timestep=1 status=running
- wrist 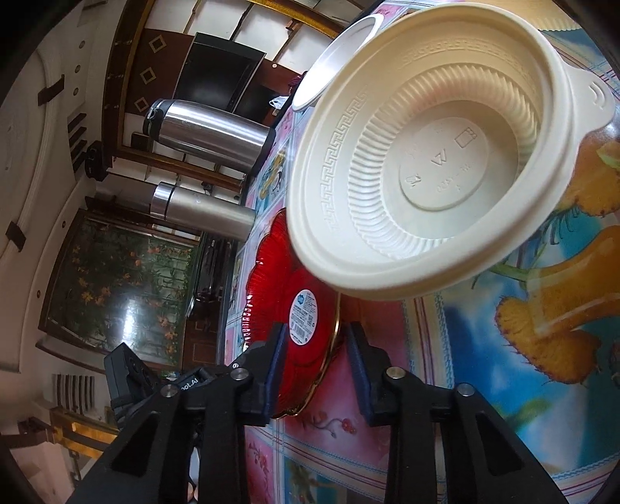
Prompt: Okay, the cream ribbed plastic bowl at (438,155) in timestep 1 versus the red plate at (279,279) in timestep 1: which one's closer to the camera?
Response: the cream ribbed plastic bowl

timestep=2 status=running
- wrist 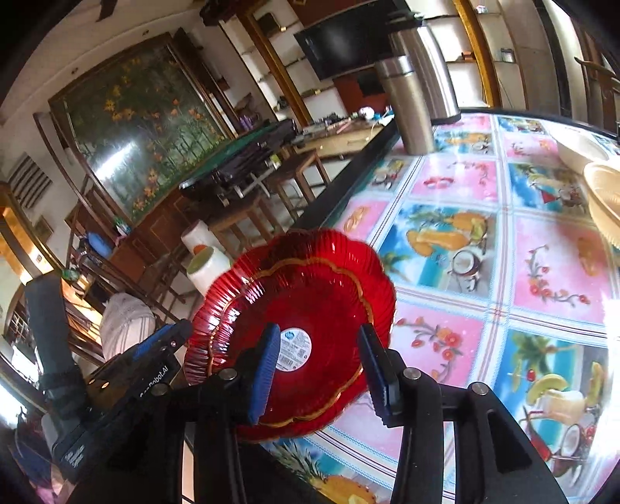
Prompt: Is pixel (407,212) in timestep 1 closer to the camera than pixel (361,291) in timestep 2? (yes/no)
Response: yes

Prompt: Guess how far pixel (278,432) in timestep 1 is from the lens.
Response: 171 millimetres

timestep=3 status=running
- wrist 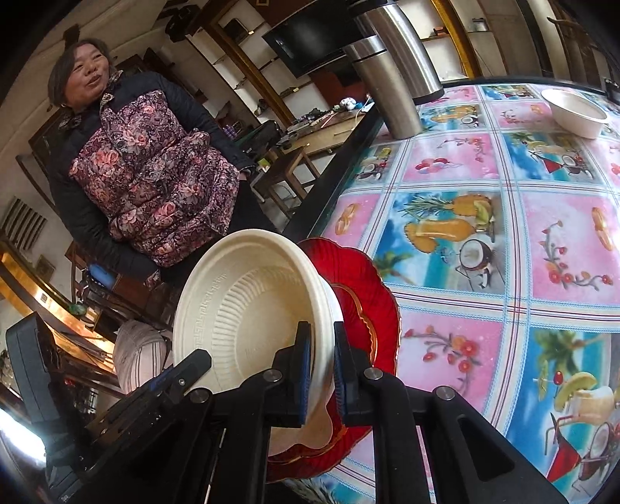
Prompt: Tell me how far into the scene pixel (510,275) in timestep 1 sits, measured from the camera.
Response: 65 millimetres

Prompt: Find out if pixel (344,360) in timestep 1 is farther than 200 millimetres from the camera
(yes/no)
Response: no

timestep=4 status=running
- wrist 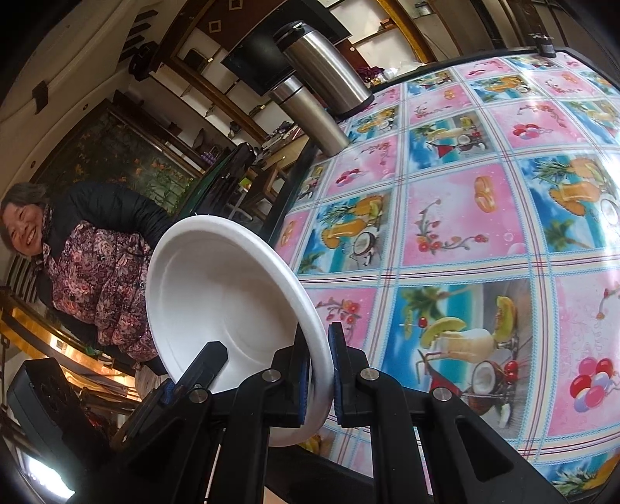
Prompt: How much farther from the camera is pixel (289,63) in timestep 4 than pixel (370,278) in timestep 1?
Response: 361 millimetres

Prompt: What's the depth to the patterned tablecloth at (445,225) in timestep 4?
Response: 204 millimetres

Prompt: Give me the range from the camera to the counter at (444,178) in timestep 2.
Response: 297 millimetres

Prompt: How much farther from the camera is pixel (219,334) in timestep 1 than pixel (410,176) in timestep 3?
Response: 145 millimetres

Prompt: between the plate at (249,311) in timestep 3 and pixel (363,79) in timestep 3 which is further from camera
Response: pixel (363,79) in timestep 3

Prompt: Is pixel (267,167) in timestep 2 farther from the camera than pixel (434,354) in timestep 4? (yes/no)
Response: yes

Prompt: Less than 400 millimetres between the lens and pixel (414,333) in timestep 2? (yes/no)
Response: yes

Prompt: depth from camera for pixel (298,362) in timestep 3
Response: 88 millimetres

